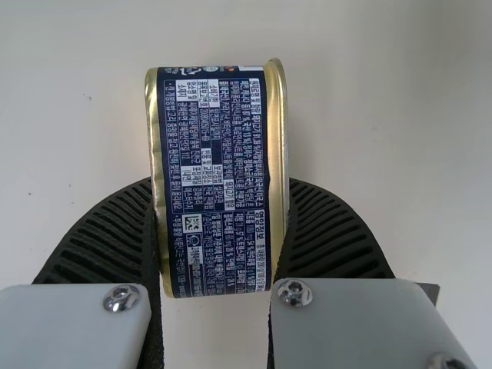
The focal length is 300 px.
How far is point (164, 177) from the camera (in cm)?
9.8
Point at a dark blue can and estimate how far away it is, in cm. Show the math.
Position in the image: (211, 123)
Opposite edges: (213, 67), (230, 294)
Size in pixels = sqrt((230 - 213)^2 + (294 - 67)^2) = 228 px
True size: about 7.8 cm
Distance from the camera = focal length * true size / size in pixels = 300 * 7.8 / 228 = 10.3 cm
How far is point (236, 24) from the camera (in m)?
0.17
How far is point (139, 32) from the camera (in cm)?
16.5
